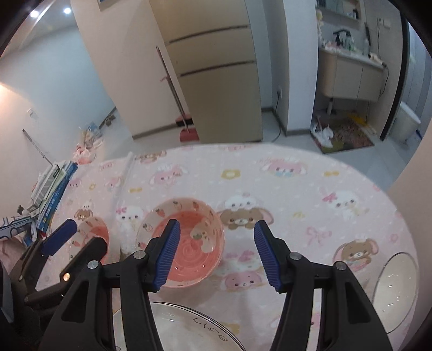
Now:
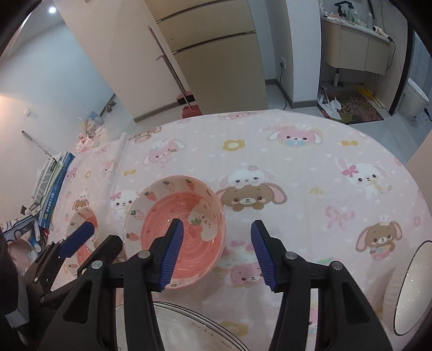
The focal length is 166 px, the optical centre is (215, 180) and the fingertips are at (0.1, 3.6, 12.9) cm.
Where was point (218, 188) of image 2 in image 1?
[216, 210]
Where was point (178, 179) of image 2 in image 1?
[185, 200]
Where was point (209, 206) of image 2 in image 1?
[209, 224]
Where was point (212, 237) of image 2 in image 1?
[211, 249]
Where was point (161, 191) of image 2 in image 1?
[169, 209]
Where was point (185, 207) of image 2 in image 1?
[188, 224]
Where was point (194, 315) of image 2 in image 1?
[193, 313]
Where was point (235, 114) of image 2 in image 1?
[233, 146]
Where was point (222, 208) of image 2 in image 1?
[221, 225]
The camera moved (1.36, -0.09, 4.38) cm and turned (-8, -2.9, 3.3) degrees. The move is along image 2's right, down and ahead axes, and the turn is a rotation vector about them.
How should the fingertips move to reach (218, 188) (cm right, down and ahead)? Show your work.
Same point in image 1: (216, 210)
Lens distortion: small
With the camera's turn undone = (216, 210) rotated by (8, 2.9, -3.3) degrees = (225, 186)
Shift in x = 225 - 218 = 7 px, too small to triangulate
Estimated depth ~ 22.9 cm
Right of the camera = (x - centre x) * depth / focal length = (218 - 215) * 22.9 / 166 = 0.4 cm
Down from the camera = (y - centre y) * depth / focal length = (188 - 180) * 22.9 / 166 = 1.1 cm
From the fingertips = (right, down, depth) - fingertips = (0.4, 1.1, 22.9) - (0.1, 3.6, 12.9) = (0.3, -2.5, 10.0) cm
Between the fingers? no
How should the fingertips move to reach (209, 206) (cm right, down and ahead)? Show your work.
Same point in image 1: (209, 224)
Lens distortion: too large to triangulate
Estimated depth ~ 18.7 cm
Right of the camera = (x - centre x) * depth / focal length = (209 - 215) * 18.7 / 166 = -0.7 cm
Down from the camera = (y - centre y) * depth / focal length = (206 - 180) * 18.7 / 166 = 2.9 cm
From the fingertips = (right, down, depth) - fingertips = (-0.7, 2.9, 18.7) - (0.1, 3.6, 12.9) = (-0.8, -0.7, 5.8) cm
Between the fingers? no
